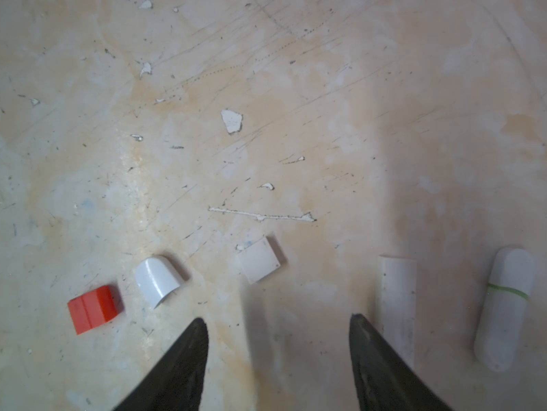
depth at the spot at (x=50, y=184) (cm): 12.6
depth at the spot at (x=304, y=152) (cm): 12.8
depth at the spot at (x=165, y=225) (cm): 12.6
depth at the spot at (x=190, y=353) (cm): 7.7
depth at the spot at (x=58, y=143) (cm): 12.6
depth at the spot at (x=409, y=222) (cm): 12.8
